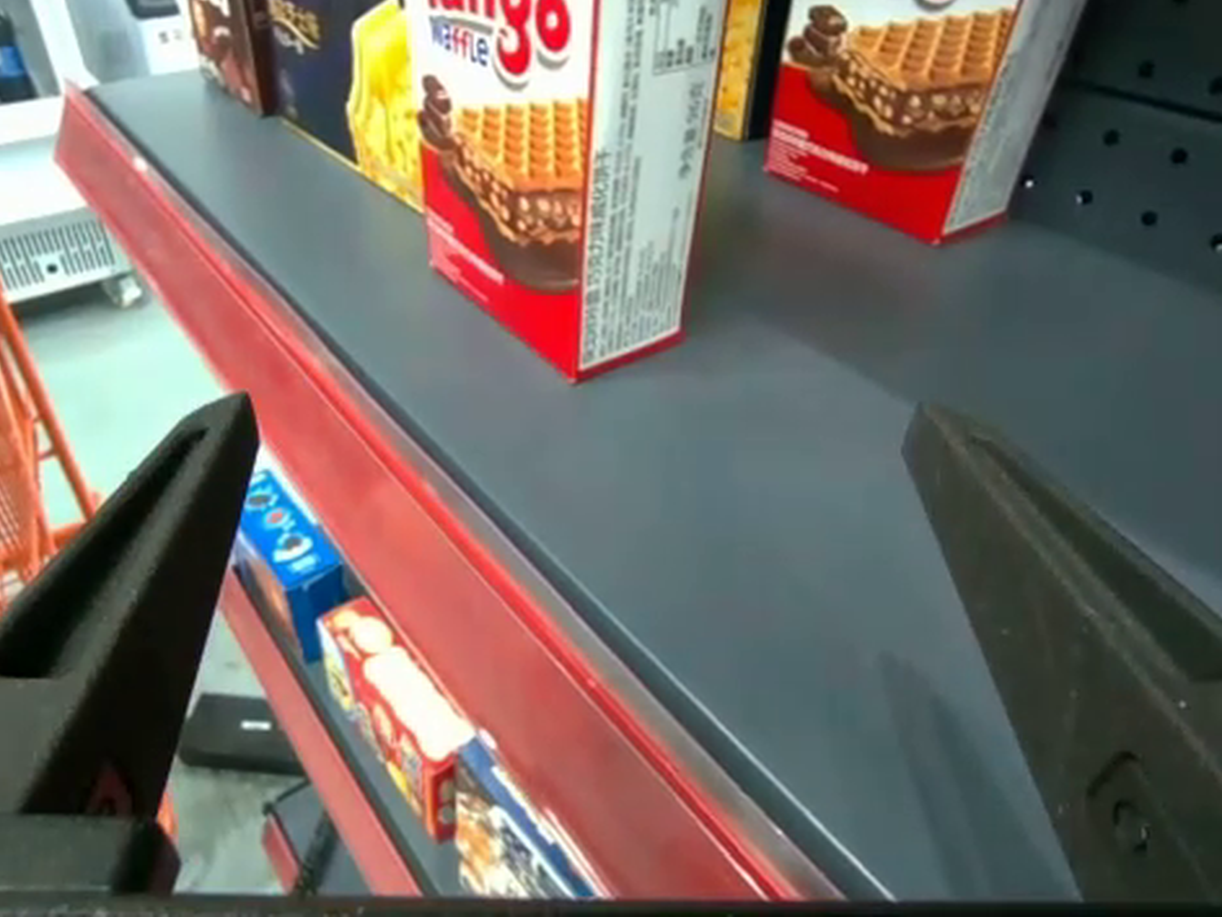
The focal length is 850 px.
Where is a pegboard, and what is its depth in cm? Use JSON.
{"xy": [1194, 151], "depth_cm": 33.1}
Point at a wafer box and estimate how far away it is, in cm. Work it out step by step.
Location: (920, 66)
Edge pixels: (781, 76), (1039, 119)
Size in pixels = sqrt((1039 - 781)^2 + (119 - 76)^2) = 262 px
Physical size: about 11.1 cm
Depth = focal length * physical size / size in pixels = 850 * 11.1 / 262 = 36.0 cm
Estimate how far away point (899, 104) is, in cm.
36.0
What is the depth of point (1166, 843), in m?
0.073
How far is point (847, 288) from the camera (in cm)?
33.1
